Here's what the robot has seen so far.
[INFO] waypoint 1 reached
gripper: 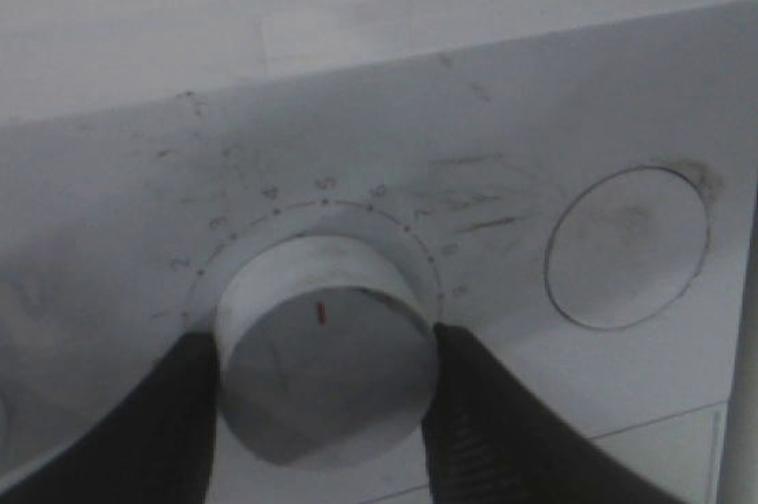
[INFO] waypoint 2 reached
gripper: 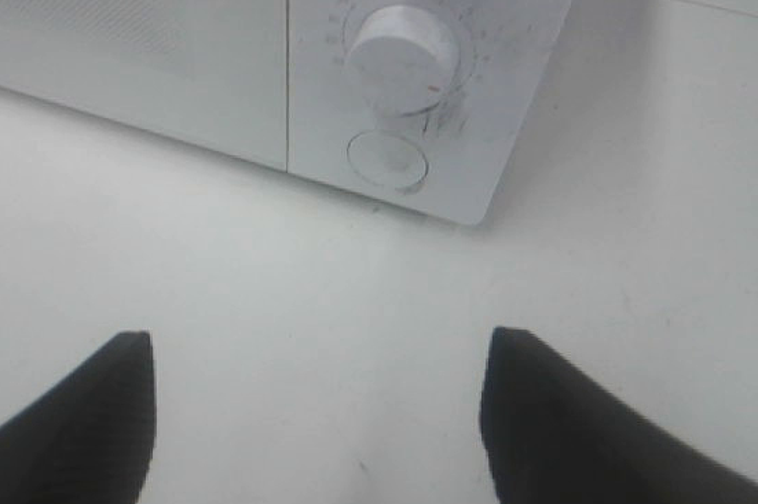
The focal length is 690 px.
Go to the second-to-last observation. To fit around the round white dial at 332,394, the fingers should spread 34 millimetres.
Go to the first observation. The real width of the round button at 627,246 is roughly 35 millimetres.
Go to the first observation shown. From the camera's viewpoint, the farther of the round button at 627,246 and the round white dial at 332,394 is the round button.
